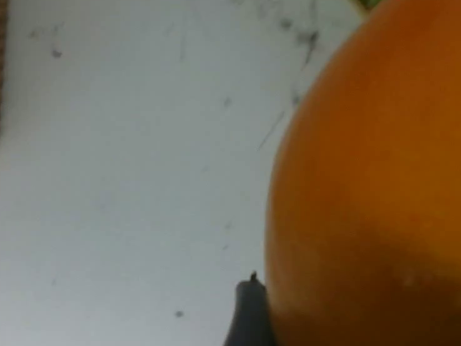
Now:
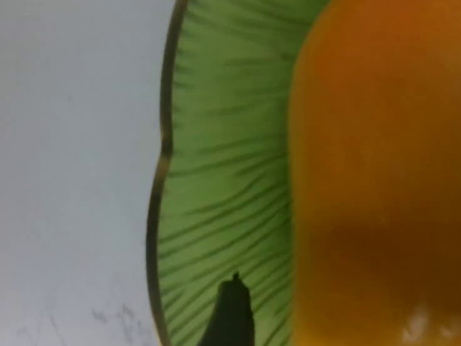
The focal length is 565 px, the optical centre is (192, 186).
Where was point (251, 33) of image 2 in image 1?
out of view
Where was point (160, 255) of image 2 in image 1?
out of view
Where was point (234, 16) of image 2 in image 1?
out of view
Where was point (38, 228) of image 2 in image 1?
out of view
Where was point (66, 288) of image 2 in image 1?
out of view
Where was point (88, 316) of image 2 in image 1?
[224, 4]
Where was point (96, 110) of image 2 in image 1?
out of view
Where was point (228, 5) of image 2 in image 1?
out of view
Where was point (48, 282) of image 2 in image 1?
out of view
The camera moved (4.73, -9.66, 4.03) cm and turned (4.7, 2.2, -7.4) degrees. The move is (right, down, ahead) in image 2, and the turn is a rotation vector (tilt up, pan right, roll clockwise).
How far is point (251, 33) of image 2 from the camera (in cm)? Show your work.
Match in image 1: out of view, so can't triangulate
Estimated depth ≈ 14.2 cm
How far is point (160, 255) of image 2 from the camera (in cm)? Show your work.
Match in image 1: out of view, so can't triangulate
Estimated depth ≈ 14.2 cm
